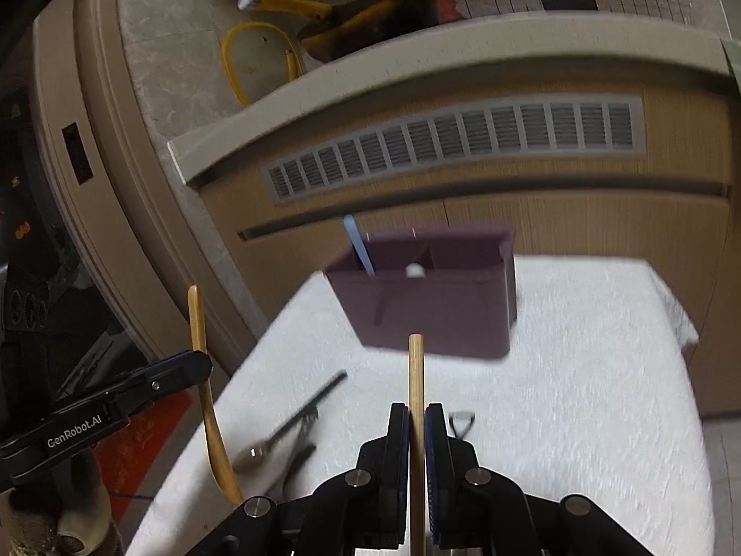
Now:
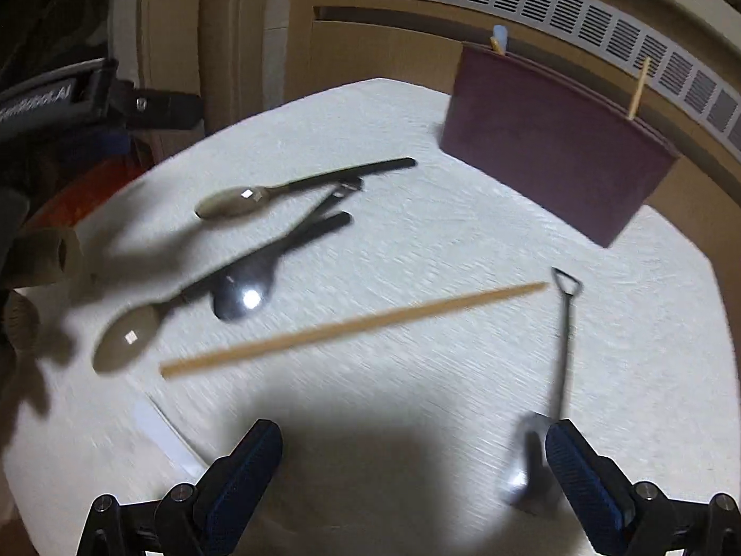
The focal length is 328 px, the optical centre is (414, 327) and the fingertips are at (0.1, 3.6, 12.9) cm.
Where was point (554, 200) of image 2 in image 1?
[447, 345]
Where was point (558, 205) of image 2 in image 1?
[451, 347]
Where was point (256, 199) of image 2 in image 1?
[260, 454]
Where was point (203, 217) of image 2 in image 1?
[239, 472]
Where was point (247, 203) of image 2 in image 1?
[256, 458]
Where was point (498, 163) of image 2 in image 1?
[401, 334]
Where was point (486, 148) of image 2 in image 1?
[390, 325]
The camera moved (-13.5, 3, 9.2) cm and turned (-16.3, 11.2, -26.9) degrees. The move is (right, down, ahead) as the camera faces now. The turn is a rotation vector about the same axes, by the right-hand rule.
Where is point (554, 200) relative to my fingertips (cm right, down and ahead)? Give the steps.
In image 1: (447, 345)
Lens distortion: too large to triangulate
Estimated depth ≈ 23.2 cm
Right of the camera ≈ 11.2 cm
Down from the camera ≈ -10.2 cm
From the fingertips = (right, down, depth) - fingertips = (11.2, -10.2, 23.2) - (0.1, 3.6, 12.9) = (11.1, -13.8, 10.3) cm
Between the fingers? no
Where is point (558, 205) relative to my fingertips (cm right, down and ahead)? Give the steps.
In image 1: (451, 347)
Lens distortion: too large to triangulate
Estimated depth ≈ 23.3 cm
Right of the camera ≈ 11.6 cm
Down from the camera ≈ -9.9 cm
From the fingertips = (right, down, depth) - fingertips = (11.6, -9.9, 23.3) - (0.1, 3.6, 12.9) = (11.5, -13.5, 10.4) cm
Between the fingers? no
